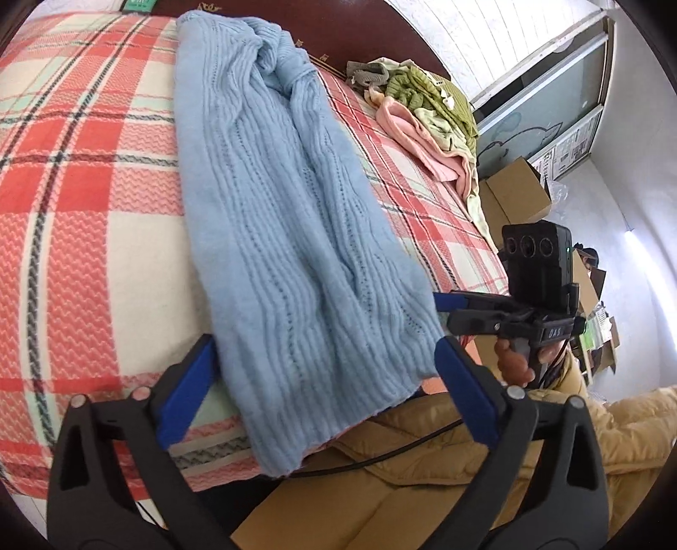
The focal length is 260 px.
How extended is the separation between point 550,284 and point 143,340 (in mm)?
305

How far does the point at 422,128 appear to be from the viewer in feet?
1.550

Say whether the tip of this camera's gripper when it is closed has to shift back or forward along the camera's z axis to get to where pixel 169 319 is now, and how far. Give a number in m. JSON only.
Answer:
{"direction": "back", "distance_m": 0.033}

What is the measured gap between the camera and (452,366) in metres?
0.092

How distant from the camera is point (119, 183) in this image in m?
0.102

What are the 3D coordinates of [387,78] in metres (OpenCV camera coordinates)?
(0.122, -0.398, 0.430)

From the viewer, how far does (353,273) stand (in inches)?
6.83

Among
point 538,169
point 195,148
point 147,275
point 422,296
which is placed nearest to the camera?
point 147,275

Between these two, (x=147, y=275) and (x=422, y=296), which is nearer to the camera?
(x=147, y=275)

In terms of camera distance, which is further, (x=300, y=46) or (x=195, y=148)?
(x=300, y=46)

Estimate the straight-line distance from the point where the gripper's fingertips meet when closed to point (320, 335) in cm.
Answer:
1.2

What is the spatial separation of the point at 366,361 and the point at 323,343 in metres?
0.026

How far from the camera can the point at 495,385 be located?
0.068 meters

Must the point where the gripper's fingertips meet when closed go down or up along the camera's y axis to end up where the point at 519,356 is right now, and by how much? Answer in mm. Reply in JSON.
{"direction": "down", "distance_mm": 45}

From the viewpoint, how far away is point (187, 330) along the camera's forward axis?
10.2cm

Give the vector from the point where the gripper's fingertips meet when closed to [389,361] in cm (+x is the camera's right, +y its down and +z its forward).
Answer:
(3.6, 2.2, 1.8)

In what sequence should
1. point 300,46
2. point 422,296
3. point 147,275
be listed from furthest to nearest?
point 300,46 → point 422,296 → point 147,275

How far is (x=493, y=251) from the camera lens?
0.634 metres

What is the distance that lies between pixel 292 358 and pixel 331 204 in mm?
120

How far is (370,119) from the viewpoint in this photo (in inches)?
17.62

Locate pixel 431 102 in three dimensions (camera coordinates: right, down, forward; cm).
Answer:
(24.4, -39.7, 49.6)

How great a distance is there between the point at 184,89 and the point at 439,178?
0.532 metres

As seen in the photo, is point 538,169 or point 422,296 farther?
point 538,169

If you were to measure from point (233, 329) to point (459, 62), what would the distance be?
0.934 metres

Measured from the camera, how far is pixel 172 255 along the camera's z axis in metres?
0.111

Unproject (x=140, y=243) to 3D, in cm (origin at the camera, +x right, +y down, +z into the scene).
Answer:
(-8.9, -1.2, 9.9)

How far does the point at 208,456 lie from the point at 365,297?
0.425 feet
